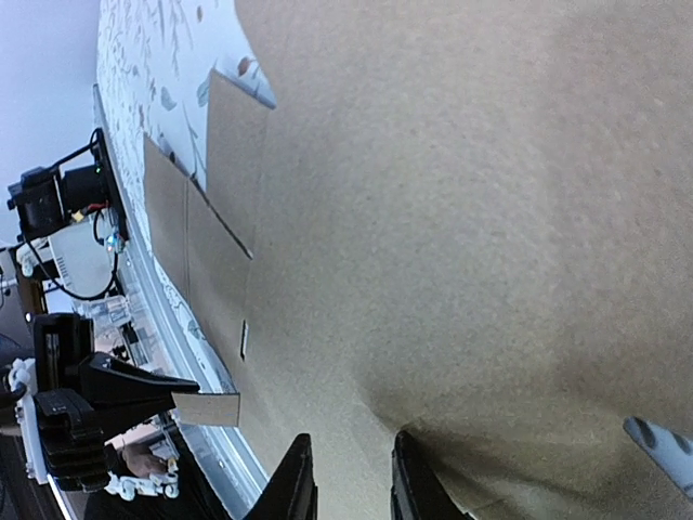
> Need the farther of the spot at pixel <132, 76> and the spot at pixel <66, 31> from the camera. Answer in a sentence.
The spot at pixel <66, 31> is more distant.
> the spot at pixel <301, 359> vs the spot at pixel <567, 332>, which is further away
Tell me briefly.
The spot at pixel <301, 359>.
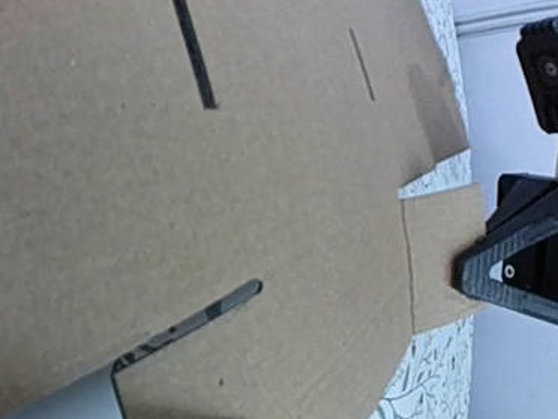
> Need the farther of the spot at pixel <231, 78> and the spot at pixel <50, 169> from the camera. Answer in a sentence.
The spot at pixel <231, 78> is more distant.
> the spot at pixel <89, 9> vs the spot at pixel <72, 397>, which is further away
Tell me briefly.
The spot at pixel <72, 397>.
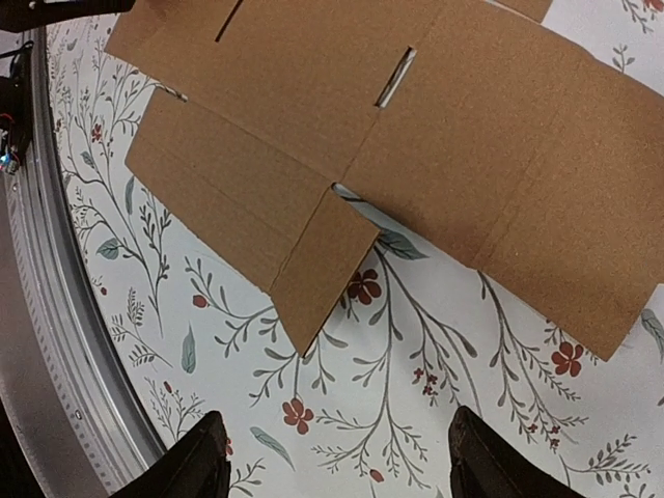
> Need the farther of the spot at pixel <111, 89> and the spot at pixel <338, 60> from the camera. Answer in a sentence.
The spot at pixel <111, 89> is more distant.
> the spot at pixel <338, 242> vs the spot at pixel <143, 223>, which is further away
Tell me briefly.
The spot at pixel <143, 223>.
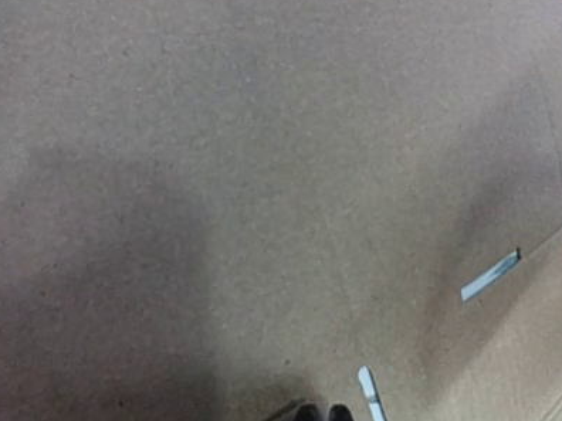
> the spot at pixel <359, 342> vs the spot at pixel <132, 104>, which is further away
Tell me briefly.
The spot at pixel <359, 342>.
